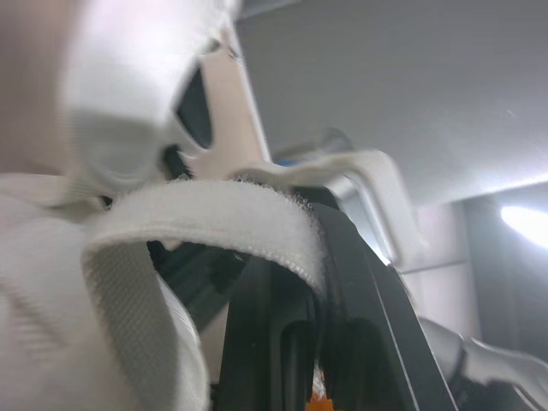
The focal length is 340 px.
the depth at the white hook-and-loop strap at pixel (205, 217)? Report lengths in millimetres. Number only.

56

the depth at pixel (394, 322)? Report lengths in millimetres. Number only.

57

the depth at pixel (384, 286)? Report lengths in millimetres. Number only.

61

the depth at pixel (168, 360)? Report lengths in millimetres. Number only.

70

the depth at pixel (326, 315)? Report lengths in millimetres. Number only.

59

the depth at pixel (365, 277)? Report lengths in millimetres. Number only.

60

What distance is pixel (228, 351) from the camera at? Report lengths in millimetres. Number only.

56

